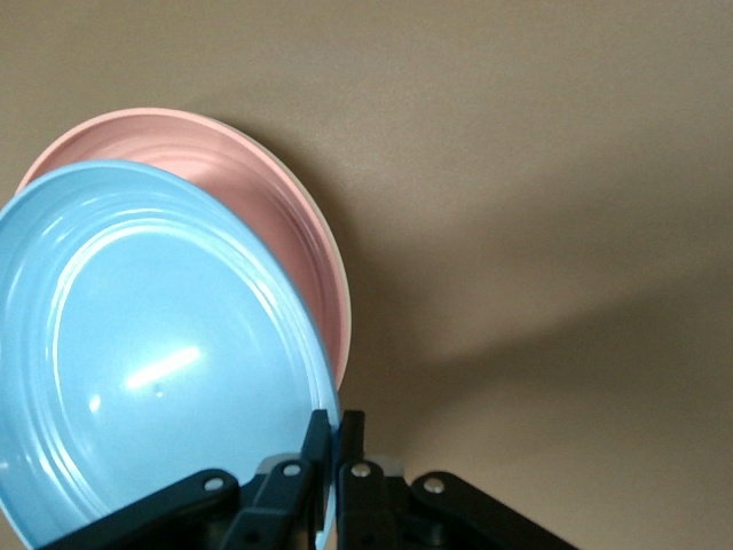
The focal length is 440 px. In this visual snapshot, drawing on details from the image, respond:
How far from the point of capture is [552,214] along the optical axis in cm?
20.6

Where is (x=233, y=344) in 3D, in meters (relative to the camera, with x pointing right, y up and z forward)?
(-0.050, -0.025, 0.163)

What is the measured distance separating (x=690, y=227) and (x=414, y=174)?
125 mm

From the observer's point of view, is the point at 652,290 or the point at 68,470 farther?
the point at 652,290

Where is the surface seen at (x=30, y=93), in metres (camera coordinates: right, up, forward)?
(-0.199, 0.108, 0.258)

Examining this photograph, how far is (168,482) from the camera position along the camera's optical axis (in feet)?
0.560

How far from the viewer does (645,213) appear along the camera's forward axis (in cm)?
19.7

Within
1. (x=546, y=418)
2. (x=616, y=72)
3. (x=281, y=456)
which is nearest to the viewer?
(x=281, y=456)

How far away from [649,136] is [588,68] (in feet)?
0.133

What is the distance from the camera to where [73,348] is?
0.176 m

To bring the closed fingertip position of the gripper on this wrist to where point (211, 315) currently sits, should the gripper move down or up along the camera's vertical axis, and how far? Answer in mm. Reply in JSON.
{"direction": "up", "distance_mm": 45}

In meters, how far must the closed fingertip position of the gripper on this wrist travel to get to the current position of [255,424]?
0.032

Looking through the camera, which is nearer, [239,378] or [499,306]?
[239,378]

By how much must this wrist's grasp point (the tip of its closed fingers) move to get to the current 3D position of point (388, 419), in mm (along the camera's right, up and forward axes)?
(21, -18, 77)

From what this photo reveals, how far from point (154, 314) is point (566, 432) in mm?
199

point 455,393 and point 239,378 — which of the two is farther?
point 455,393

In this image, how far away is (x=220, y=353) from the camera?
6.46 inches

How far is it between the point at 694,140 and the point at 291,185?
178 millimetres

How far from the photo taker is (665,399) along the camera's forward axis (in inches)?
8.19

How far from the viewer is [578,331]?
21.2 cm

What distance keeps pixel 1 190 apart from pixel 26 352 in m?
0.157

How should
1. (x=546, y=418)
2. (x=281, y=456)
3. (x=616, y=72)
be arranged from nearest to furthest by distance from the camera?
(x=281, y=456) < (x=616, y=72) < (x=546, y=418)

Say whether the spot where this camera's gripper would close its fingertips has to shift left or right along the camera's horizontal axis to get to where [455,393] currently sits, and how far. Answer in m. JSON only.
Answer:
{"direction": "right", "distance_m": 0.055}

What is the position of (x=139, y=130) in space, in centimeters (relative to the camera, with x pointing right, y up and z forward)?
(-11.2, 7.1, 21.4)

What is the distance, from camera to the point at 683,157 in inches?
7.49

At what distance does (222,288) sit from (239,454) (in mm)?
63

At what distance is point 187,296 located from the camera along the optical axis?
0.537ft
